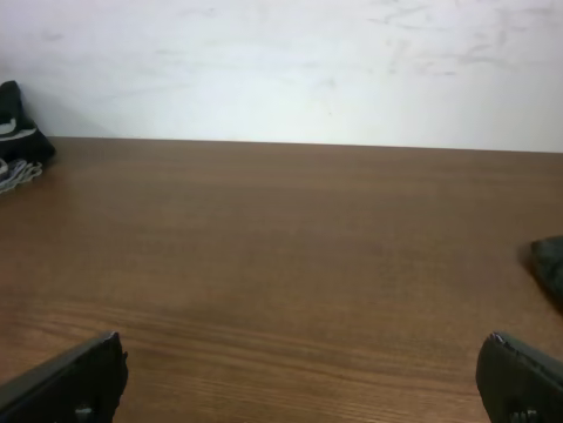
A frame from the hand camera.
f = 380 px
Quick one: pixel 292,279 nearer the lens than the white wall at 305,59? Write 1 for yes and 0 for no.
1
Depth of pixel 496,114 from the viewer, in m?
It's 0.565 m away.
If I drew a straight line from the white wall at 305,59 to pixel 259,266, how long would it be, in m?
It comes to 0.353 m.
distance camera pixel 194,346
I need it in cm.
Roughly 31.2 cm.
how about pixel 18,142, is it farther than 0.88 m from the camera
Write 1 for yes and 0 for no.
0
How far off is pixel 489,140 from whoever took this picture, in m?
I'd say 0.586 m.
